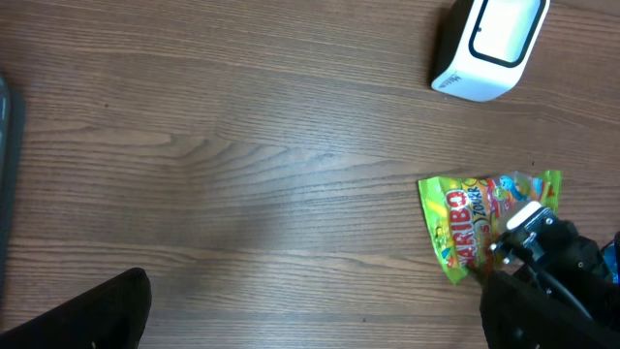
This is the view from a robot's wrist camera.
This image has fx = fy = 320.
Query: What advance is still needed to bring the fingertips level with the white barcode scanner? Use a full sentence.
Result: To be level with the white barcode scanner, the gripper must still advance 0.310 metres.
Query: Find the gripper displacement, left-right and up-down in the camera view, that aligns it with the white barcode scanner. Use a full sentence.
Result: Before approaching the white barcode scanner, the arm must first move 0.198 metres right and 0.068 metres up.
